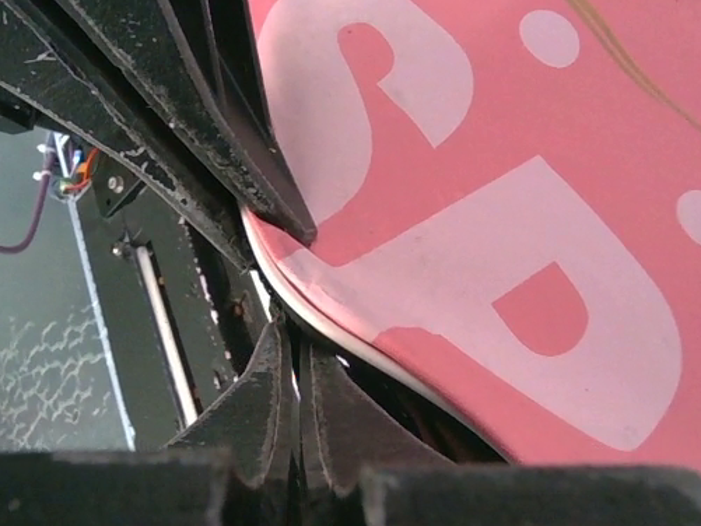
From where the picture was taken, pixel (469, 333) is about 0.146 metres away.
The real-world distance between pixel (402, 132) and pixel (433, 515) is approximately 0.147 metres.
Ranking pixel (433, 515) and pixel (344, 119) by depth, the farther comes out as pixel (344, 119).
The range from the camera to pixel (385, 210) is 0.158 metres.
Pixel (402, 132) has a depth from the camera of 0.170 metres.
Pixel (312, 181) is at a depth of 0.156 metres.
